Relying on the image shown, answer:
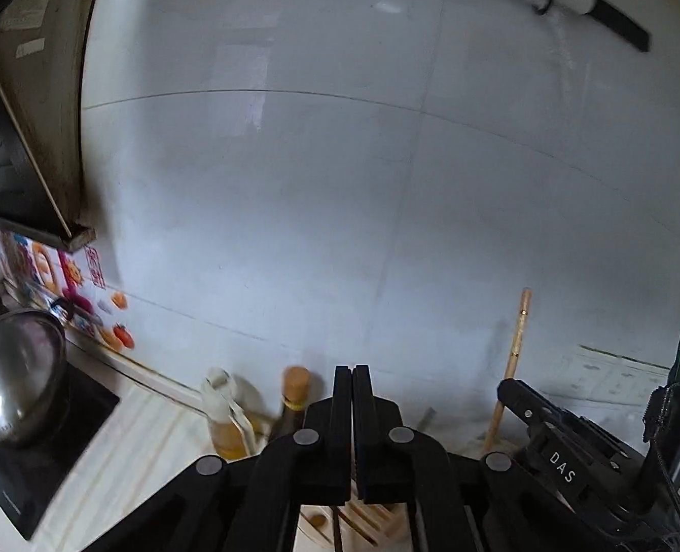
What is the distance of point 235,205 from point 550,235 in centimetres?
31.2

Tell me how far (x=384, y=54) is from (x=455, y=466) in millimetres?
268

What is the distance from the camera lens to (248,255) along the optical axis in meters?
0.327

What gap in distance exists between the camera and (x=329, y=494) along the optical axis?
0.203 feet

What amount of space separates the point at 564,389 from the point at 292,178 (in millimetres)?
433

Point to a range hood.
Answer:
[1, 151]

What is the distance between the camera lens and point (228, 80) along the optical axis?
9.30 inches

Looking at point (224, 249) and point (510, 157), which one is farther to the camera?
point (224, 249)

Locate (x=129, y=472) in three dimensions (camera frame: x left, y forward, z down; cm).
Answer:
(36.3, 35.6, 32.7)

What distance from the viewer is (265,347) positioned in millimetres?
392

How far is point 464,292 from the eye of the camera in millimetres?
294

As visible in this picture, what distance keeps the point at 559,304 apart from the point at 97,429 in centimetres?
75.5

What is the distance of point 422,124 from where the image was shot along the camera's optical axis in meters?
0.228

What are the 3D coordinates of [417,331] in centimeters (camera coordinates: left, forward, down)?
(-8.4, 32.9, 6.1)

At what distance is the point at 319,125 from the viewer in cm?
24.6

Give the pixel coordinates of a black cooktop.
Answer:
(42, 461)

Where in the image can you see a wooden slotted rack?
(371, 521)

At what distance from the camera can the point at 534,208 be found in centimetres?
23.7

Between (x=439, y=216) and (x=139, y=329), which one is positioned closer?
(x=439, y=216)

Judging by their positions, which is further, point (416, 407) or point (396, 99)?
point (416, 407)
